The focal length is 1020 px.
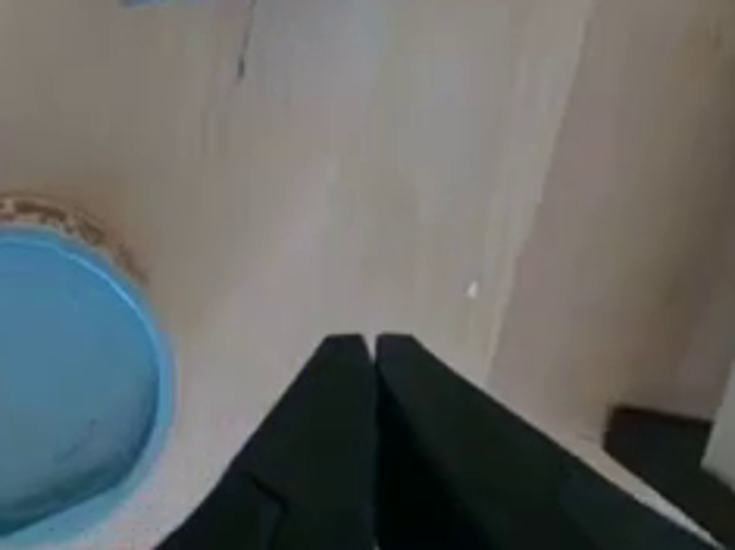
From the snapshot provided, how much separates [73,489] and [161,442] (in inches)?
0.78

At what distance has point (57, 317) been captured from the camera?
0.185 meters

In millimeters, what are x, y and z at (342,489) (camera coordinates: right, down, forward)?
(-2, 15, 71)

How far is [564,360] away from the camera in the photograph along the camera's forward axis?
247 mm

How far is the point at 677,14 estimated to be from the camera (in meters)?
0.233

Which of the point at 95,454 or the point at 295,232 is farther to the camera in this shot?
the point at 295,232

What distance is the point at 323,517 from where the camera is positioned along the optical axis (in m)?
0.067

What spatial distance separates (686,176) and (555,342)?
1.93 inches

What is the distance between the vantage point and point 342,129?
220mm

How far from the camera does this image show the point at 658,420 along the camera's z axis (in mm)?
250

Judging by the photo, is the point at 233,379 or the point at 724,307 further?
the point at 724,307

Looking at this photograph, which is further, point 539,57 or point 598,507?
point 539,57

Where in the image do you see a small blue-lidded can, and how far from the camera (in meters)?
(1, 382), 0.186 meters

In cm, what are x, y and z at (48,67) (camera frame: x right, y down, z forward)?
(-6.6, -4.3, 20.0)

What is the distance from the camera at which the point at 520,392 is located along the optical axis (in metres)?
0.246

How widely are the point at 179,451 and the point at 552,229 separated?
0.324 feet

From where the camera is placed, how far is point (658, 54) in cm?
23.4

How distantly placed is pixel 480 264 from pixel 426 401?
0.150 metres
